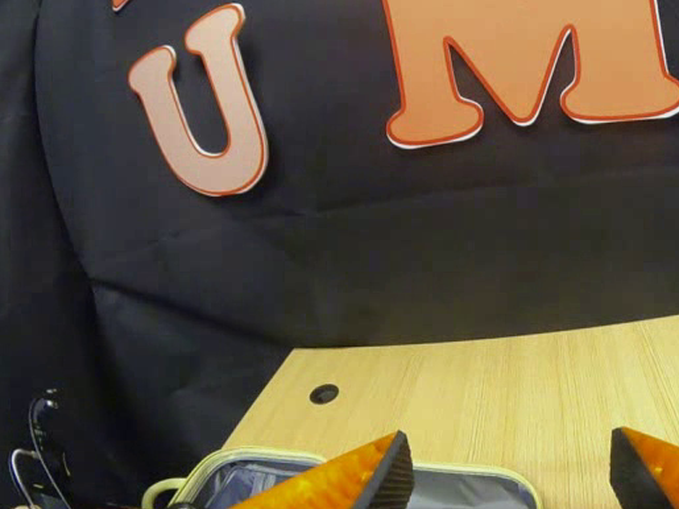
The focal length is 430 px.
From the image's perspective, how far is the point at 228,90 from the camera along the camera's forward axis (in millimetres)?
557

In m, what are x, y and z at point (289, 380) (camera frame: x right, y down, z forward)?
(-0.111, 0.269, 0.800)

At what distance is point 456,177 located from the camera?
529mm

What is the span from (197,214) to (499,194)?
0.493 meters

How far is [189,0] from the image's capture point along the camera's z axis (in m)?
0.507

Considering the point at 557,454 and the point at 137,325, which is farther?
the point at 137,325

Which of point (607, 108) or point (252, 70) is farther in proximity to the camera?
point (252, 70)

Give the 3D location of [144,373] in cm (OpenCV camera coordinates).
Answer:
(-41.9, 25.7, 77.1)

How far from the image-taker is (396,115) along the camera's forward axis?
0.504 metres

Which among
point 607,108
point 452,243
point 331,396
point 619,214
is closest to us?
point 607,108

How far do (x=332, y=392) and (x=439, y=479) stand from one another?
1.135 ft

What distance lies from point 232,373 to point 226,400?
68mm

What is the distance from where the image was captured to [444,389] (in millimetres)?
630

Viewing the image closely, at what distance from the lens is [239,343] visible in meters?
0.846

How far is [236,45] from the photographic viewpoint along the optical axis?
0.516 metres

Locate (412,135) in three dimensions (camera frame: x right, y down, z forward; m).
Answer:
(0.084, -0.169, 0.514)

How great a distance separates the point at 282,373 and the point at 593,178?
68.3 cm

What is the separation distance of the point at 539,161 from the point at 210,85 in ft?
1.577

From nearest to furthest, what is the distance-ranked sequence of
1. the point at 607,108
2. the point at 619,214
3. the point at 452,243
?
the point at 607,108
the point at 619,214
the point at 452,243

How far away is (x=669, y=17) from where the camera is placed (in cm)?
30.2

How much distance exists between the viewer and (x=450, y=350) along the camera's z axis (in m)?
0.720

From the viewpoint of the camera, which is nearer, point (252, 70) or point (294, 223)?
point (252, 70)

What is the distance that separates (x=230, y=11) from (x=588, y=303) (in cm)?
73.2
